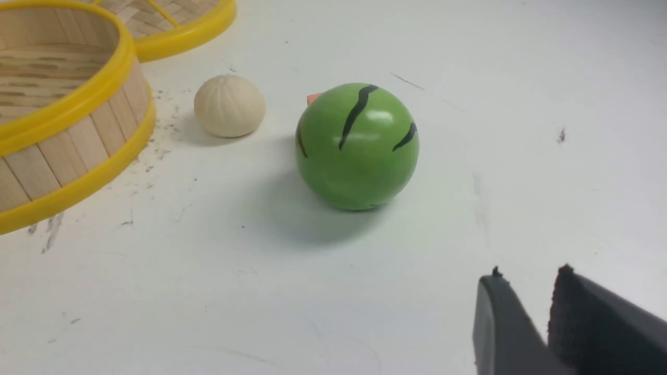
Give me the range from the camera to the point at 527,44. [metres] 0.459 m
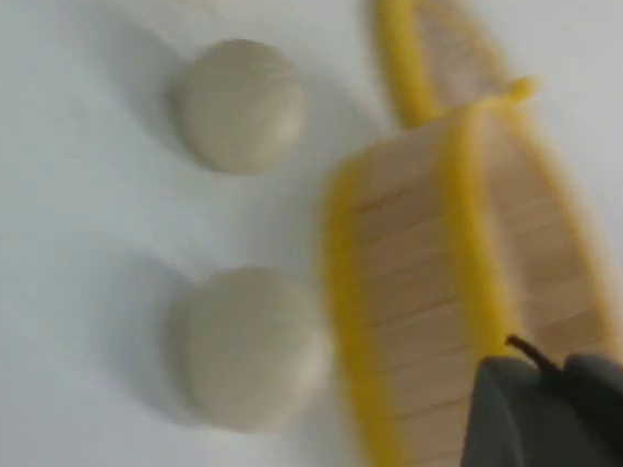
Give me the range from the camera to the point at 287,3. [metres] 0.498 m
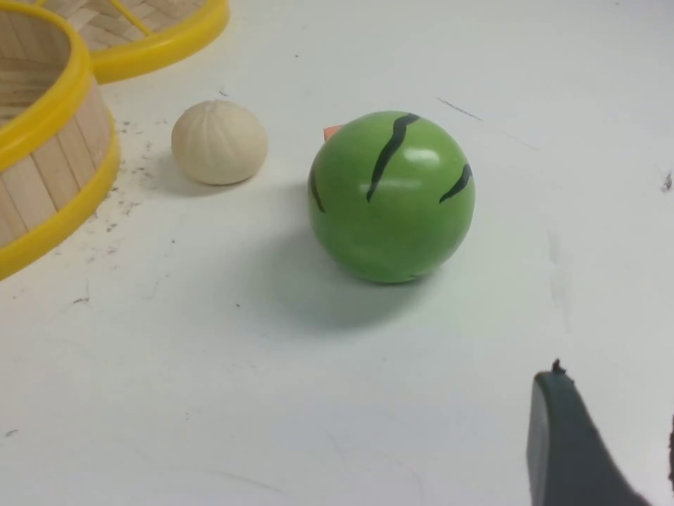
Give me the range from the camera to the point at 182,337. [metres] 0.288 m
